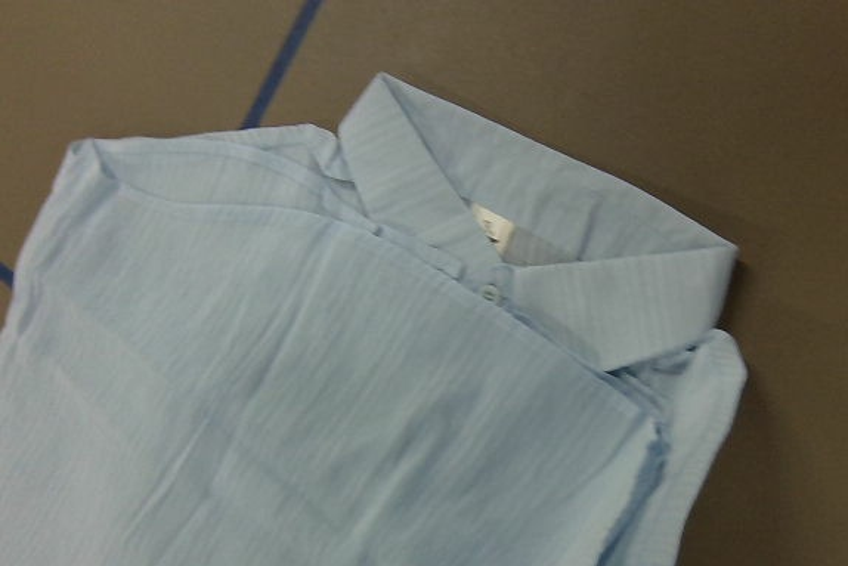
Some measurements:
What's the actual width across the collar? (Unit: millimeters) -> roughly 72 millimeters
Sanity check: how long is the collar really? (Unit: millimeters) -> Probably 216 millimeters.
